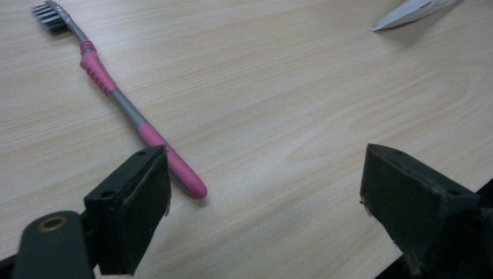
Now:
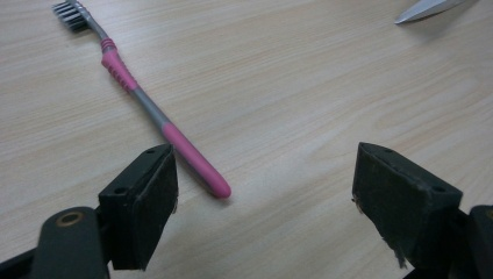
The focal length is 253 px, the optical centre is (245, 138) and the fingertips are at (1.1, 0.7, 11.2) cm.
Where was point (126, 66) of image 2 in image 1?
[105, 68]
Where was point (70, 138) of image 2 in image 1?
[44, 140]
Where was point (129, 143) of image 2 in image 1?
[106, 144]
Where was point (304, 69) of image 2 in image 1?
[283, 72]
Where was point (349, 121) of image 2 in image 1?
[327, 123]
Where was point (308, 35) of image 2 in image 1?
[289, 40]
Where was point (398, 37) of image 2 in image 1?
[375, 44]
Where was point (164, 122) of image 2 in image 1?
[142, 124]
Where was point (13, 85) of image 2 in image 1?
out of view
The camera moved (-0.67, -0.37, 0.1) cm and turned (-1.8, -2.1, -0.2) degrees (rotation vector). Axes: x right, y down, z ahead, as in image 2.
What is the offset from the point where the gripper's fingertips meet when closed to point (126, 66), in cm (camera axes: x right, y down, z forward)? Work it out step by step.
In image 1: (105, 68)
Lens distortion: small
Without the rotation = (105, 68) rotated by (1.8, 2.1, 0.2) degrees = (116, 60)
Parallax in x = 116 - 126 = -10 px
Pixels from centre = 116 - 245 = -129 px
Depth = (focal length × move right - pixels from centre × move ahead) / parallax = (253 × (-0.67) - (-129) × 0.1) / (-10) = (-169.51 - (-12.9)) / (-10) = -156.61 / (-10) = 15.7 cm
Right of the camera = (x - centre x) × depth / focal length = (126 - 245) × 15.7 / 253 = -7.4 cm
Down from the camera = (y - centre y) × depth / focal length = (66 - 138) × 15.7 / 253 = -4.5 cm
Offset = (right, down, depth) - fingertips = (-7.4, -4.5, 15.7) - (1.1, 0.7, 11.2) = (-8.5, -5.2, 4.5) cm
Between the fingers? no
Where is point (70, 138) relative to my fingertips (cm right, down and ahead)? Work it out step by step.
In image 1: (44, 140)
Lens distortion: small
Without the rotation = (44, 140) rotated by (1.8, 2.1, 0.2) degrees = (59, 131)
Parallax in x = 59 - 70 = -11 px
Pixels from centre = 59 - 245 = -186 px
Depth = (focal length × move right - pixels from centre × move ahead) / parallax = (253 × (-0.67) - (-186) × 0.1) / (-11) = (-169.51 - (-18.6)) / (-11) = -150.91 / (-11) = 13.7 cm
Right of the camera = (x - centre x) × depth / focal length = (70 - 245) × 13.7 / 253 = -9.5 cm
Down from the camera = (y - centre y) × depth / focal length = (138 - 138) × 13.7 / 253 = 0.0 cm
Offset = (right, down, depth) - fingertips = (-9.5, 0.0, 13.7) - (1.1, 0.7, 11.2) = (-10.6, -0.7, 2.5) cm
Between the fingers? no
